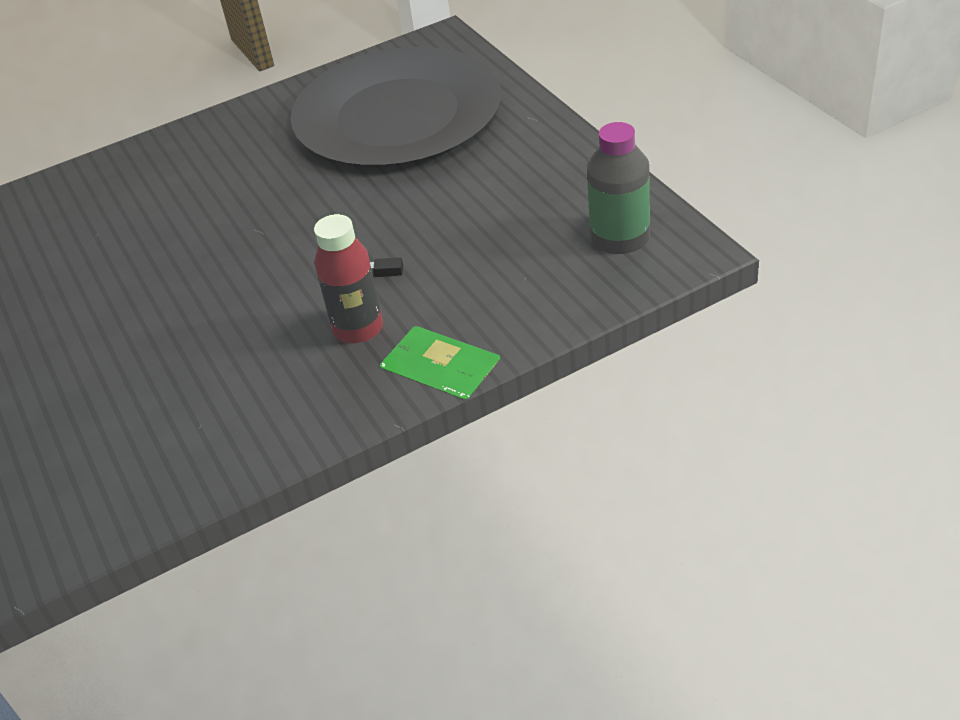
Between the bottle located at (346, 281) and the plug located at (387, 267), the distance is 10.3 centimetres.
Between the bottle located at (346, 281) and the point at (737, 219), the greater distance from the camera belongs to the point at (737, 219).
The card located at (440, 362) appears at a camera distance of 96.1 centimetres.
Of the point at (392, 30) and the plug located at (387, 267), the lower depth value goes to the plug located at (387, 267).
The point at (854, 644) has a depth from the camera of 175.9 centimetres.
